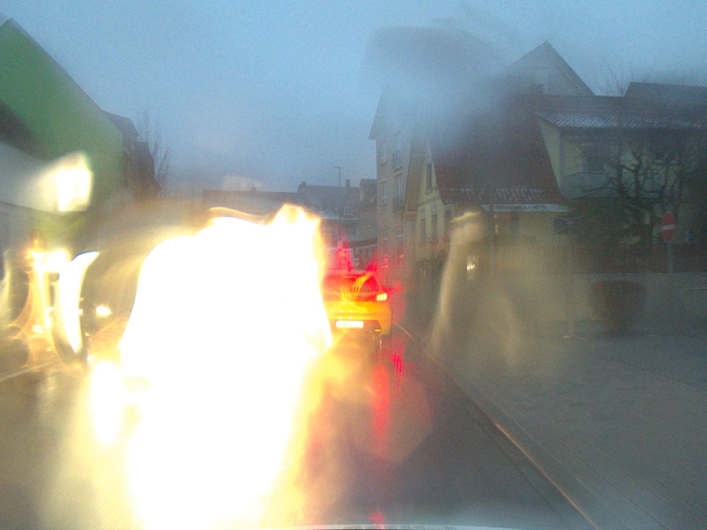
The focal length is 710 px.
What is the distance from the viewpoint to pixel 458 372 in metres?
10.1

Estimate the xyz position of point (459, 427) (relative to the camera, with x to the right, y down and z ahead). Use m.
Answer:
(1.02, 1.49, 6.87)

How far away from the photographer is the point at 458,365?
11.0 metres

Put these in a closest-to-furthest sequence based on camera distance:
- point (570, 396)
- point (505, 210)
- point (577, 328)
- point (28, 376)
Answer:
1. point (570, 396)
2. point (28, 376)
3. point (577, 328)
4. point (505, 210)

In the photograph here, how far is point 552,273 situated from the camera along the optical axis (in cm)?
1828

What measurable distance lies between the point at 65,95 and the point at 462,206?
22.2 metres

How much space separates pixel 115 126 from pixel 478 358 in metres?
31.8

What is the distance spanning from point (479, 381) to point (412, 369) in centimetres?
139

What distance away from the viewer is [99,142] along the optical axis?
3809 centimetres

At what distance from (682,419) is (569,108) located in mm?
29532

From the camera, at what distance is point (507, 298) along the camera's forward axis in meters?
18.1

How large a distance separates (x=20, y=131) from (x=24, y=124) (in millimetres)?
500

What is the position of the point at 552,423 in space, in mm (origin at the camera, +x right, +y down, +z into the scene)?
(1919, 1454, 6864)

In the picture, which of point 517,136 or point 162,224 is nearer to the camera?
point 162,224

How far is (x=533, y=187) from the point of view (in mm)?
30528

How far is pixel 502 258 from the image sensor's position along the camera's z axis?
59.8ft

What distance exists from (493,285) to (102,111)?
89.7ft

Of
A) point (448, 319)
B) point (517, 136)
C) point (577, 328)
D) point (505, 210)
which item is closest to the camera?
point (577, 328)

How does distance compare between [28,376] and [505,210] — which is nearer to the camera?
[28,376]

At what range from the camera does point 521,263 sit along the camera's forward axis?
18.3 m

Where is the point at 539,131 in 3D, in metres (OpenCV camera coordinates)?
(8.53, -5.85, 32.65)

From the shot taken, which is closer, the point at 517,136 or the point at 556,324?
the point at 556,324

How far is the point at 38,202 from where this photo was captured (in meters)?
24.1
